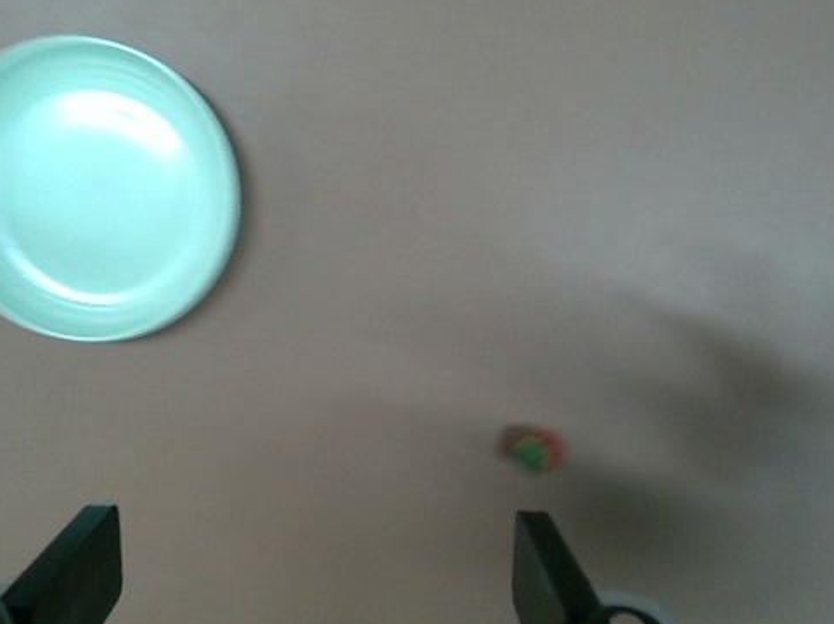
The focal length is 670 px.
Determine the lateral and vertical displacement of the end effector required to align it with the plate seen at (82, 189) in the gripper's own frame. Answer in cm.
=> Move the gripper 18.1 centimetres to the left and 10.8 centimetres up.
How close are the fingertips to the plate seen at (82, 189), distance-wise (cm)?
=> I estimate 37.0 centimetres.
